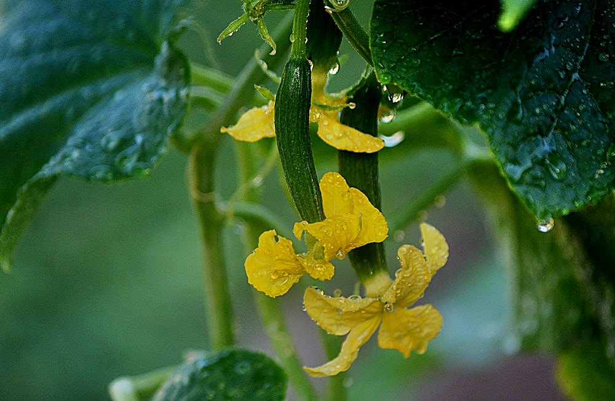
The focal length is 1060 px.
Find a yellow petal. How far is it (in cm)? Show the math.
Pixel: (339, 310)
Edge pixels: (305, 307), (380, 313)
Size in the image = sqrt((380 - 305)**2 + (313 - 307)**2) = 75 px
Physical size ~ 2.0 cm
Depth = focal length * physical size / size in the image = 1060 * 2.0 / 75 = 28.3 cm
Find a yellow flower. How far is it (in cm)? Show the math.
Pixel: (318, 114)
Edge pixels: (222, 127), (384, 141)
Size in the image = sqrt((384 - 222)**2 + (141 - 127)**2) = 163 px
Physical size ~ 4.4 cm
Depth = focal length * physical size / size in the image = 1060 * 4.4 / 163 = 28.6 cm
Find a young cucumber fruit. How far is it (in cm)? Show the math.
Pixel: (298, 139)
Edge pixels: (289, 59), (305, 220)
Size in the image = sqrt((305 - 289)**2 + (220 - 59)**2) = 162 px
Physical size ~ 4.1 cm
Depth = focal length * physical size / size in the image = 1060 * 4.1 / 162 = 26.8 cm
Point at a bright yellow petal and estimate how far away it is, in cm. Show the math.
Pixel: (344, 219)
Edge pixels: (321, 179), (363, 245)
Size in the image = sqrt((363 - 321)**2 + (245 - 179)**2) = 78 px
Physical size ~ 2.0 cm
Depth = focal length * physical size / size in the image = 1060 * 2.0 / 78 = 27.2 cm
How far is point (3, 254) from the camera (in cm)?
34.9
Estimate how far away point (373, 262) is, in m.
0.29
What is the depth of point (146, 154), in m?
0.32
